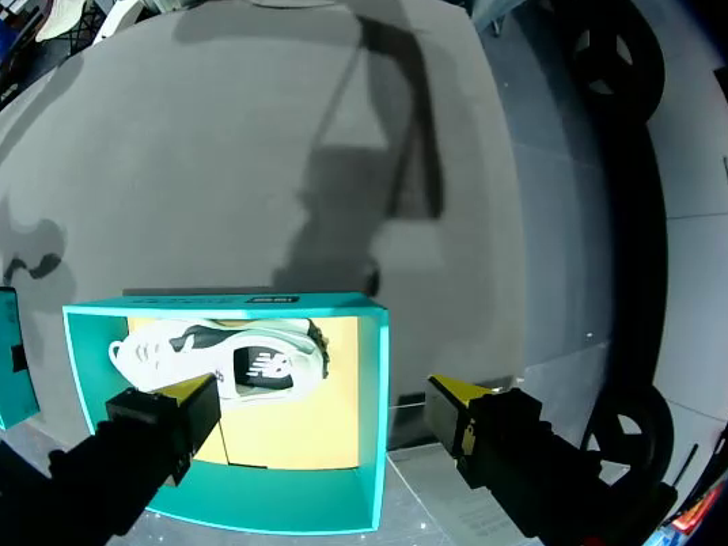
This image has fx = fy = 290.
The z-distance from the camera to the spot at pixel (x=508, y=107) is 1.26 m.
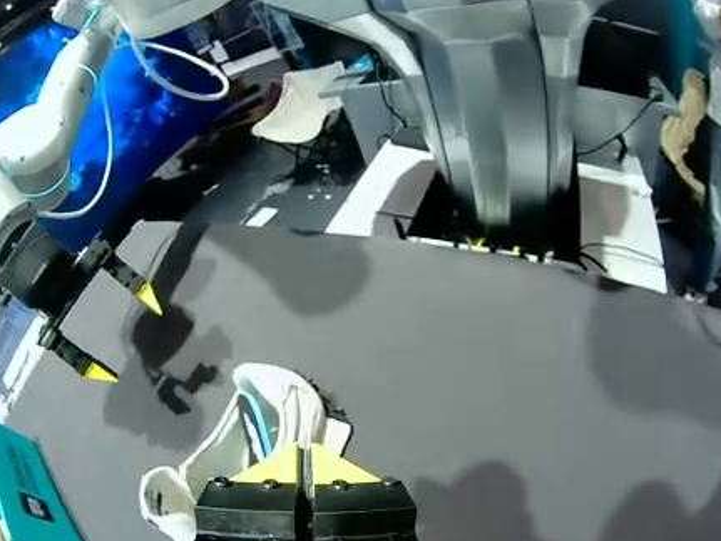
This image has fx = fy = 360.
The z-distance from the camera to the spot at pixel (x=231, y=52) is 3.97 m.
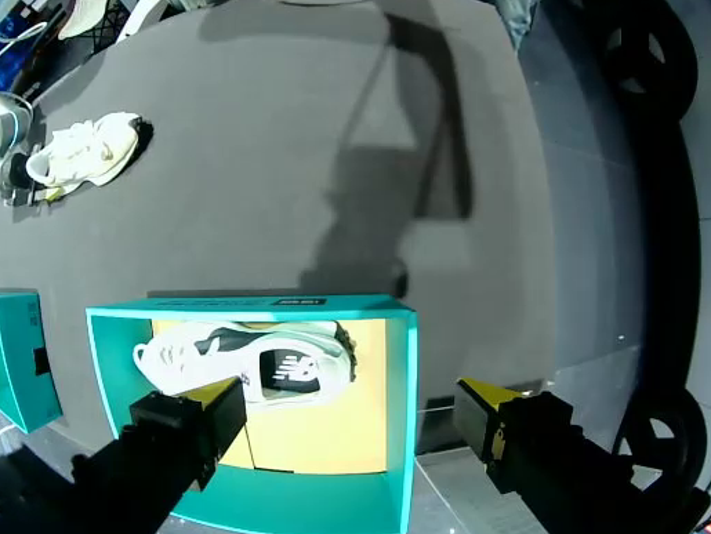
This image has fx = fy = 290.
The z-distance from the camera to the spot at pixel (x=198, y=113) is 0.38 m.
